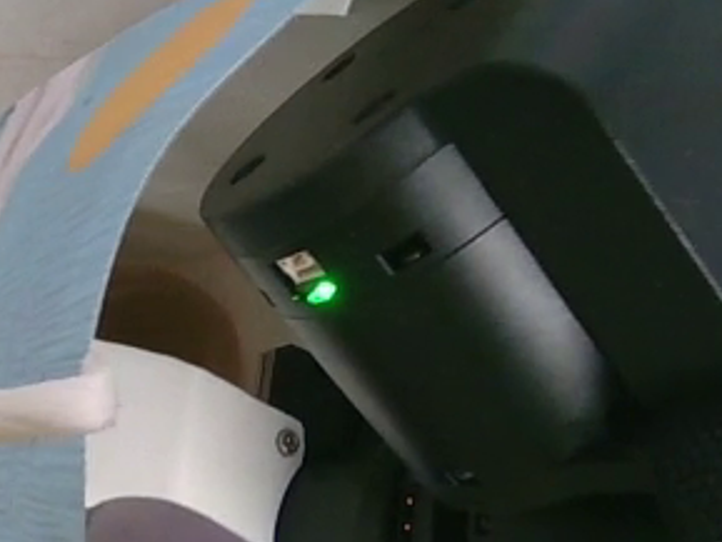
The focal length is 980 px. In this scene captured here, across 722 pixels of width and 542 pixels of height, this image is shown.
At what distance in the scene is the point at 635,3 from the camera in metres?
0.116

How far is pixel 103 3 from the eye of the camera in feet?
1.279

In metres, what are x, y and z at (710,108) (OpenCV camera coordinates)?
(0.038, -0.018, 0.120)

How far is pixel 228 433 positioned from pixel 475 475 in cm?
8.0

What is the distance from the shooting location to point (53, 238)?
0.119 m

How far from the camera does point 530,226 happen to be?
118 mm

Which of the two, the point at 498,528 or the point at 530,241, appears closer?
the point at 530,241

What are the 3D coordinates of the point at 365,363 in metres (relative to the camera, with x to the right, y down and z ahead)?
(0.000, 0.012, 0.132)

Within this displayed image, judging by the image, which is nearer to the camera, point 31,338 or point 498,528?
point 31,338

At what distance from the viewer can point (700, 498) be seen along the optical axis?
0.121 metres

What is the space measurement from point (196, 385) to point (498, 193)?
0.101 metres

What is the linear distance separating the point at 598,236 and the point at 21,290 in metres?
0.070

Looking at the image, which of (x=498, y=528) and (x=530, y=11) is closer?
(x=530, y=11)

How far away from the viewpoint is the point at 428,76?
117 millimetres

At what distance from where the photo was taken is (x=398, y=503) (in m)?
0.184

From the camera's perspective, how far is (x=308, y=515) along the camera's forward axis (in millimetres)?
200

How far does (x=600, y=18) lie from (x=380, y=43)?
0.121 ft

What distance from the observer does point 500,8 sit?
119 mm

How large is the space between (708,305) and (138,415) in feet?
0.371

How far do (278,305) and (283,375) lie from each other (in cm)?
9.1

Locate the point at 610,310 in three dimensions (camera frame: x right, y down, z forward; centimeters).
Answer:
(2.8, 0.5, 12.0)
